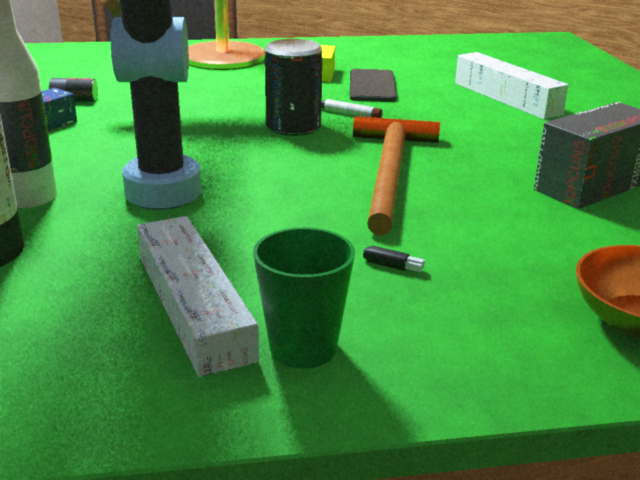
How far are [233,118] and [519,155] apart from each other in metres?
0.385

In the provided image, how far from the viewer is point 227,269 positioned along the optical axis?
71.8cm

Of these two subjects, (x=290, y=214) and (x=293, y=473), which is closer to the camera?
(x=293, y=473)

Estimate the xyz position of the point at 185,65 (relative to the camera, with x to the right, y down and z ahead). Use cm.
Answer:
(-13.4, -17.3, 78.1)

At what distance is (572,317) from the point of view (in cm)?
65.8

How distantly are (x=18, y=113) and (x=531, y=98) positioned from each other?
0.683 m

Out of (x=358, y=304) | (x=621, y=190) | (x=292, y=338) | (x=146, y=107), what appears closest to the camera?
(x=292, y=338)

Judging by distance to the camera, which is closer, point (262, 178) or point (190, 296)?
point (190, 296)

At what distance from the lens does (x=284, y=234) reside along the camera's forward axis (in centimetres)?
60.1

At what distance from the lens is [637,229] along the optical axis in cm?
80.3

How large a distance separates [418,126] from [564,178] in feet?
0.718

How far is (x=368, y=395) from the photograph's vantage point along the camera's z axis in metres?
0.565

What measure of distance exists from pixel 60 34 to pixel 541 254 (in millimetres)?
4073

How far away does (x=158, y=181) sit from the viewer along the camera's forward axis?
807 millimetres

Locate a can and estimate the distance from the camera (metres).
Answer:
(293, 86), 0.987 metres

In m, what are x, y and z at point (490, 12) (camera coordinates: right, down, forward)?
(0.684, -0.913, 3.152)

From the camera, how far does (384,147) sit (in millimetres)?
935

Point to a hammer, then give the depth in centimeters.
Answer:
[390, 161], 88.5 centimeters

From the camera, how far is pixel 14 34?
0.762 metres
